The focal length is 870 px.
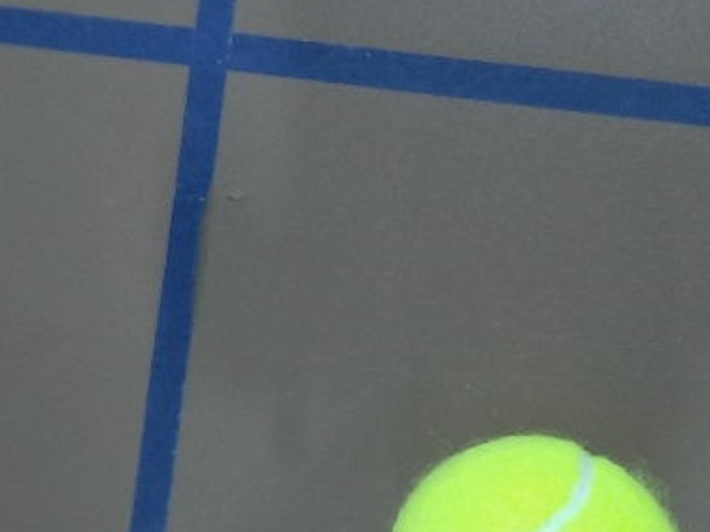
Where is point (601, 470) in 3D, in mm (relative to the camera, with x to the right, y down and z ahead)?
(54, 45, 185)

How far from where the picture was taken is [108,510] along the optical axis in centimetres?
24.5

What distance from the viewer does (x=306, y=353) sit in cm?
23.5

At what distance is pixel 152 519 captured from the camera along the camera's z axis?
0.798 ft

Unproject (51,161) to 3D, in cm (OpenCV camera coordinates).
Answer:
(-8.1, -2.8, 24.4)

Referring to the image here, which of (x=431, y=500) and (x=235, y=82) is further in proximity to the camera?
(x=235, y=82)

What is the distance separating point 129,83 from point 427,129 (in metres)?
0.081

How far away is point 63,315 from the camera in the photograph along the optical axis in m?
0.246

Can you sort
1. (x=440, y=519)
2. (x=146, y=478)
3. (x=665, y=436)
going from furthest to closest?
(x=146, y=478) > (x=665, y=436) > (x=440, y=519)

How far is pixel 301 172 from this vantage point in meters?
0.233

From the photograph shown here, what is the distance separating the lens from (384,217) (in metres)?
0.230

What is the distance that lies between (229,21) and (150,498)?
0.131 meters

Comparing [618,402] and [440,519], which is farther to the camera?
[618,402]

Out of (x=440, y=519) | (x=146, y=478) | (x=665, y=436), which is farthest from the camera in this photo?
(x=146, y=478)

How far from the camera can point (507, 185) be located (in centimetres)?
22.4

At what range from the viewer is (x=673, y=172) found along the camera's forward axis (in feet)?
0.711

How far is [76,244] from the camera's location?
0.244 m

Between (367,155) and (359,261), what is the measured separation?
0.028m

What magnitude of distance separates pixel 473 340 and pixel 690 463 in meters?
0.065

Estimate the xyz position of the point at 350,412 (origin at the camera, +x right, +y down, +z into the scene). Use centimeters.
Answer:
(-0.1, 3.9, 23.3)

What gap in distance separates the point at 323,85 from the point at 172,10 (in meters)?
0.045

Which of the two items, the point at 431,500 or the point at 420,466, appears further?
the point at 420,466
